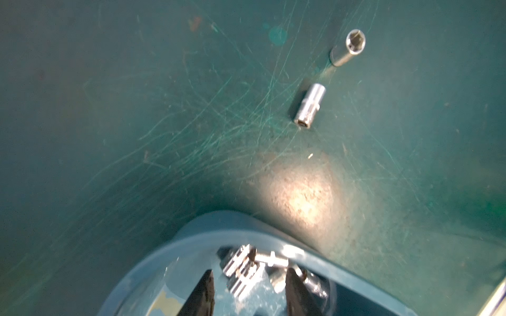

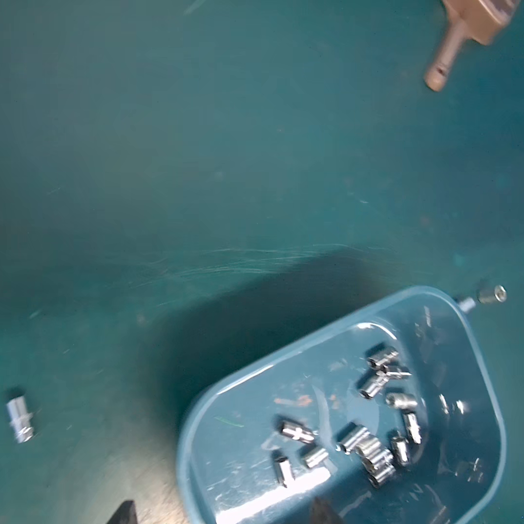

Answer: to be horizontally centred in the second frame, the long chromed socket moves right.
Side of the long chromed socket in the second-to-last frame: right.
